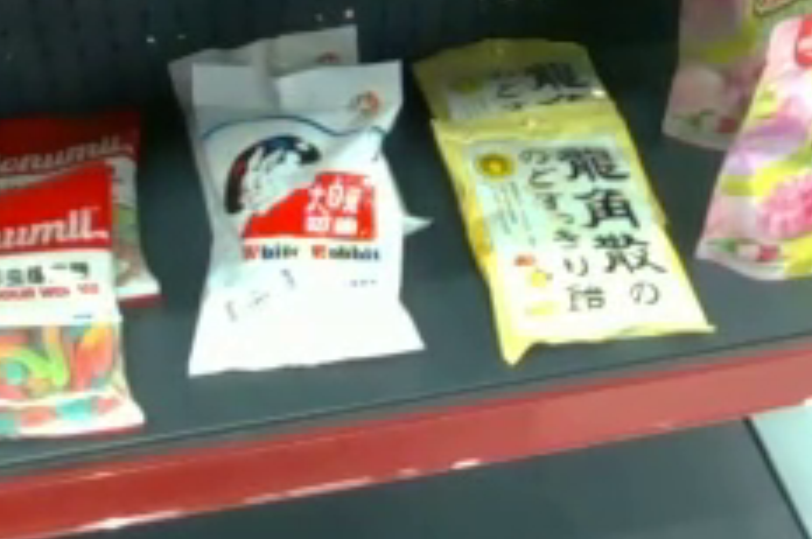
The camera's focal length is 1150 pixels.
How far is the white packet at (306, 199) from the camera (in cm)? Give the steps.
Actual size ≈ 19.8 cm
Opposite edges: (306, 71), (306, 362)
Size in the image = 362 - 71 = 291 px
Depth = focal length · actual size / size in the image = 1150 · 19.8 / 291 = 78.2 cm
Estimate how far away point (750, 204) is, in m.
0.732
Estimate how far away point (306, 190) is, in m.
0.741
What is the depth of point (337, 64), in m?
0.840
